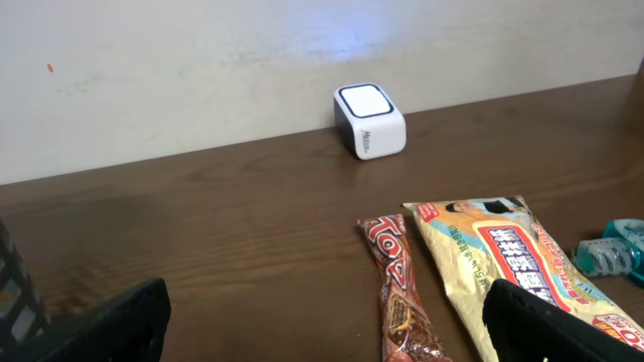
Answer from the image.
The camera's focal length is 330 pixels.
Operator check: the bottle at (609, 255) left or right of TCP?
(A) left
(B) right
B
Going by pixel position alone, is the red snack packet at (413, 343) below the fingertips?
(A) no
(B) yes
B
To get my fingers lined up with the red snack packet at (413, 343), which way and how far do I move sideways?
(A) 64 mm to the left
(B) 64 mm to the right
B
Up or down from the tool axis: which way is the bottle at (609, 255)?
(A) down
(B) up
A
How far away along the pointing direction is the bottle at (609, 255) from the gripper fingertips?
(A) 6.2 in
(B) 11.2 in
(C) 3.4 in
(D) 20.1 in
A
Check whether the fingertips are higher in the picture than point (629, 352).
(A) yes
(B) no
A
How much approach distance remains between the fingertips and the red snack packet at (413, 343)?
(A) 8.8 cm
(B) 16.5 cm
A
